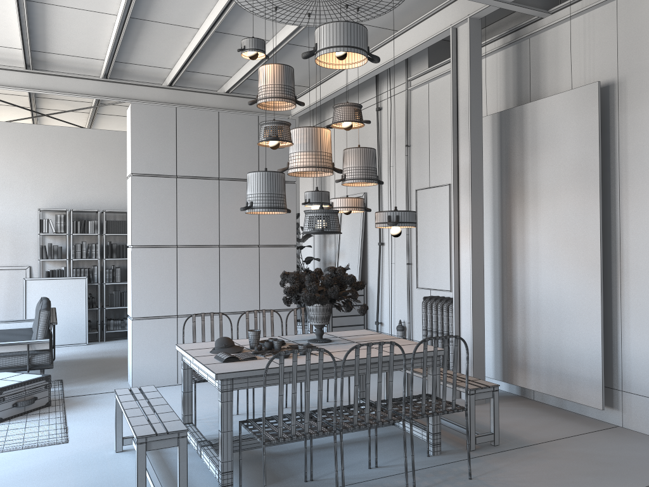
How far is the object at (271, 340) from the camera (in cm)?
452.6
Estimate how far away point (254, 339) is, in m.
4.296
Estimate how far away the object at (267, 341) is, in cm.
451.7
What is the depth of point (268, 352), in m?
4.107
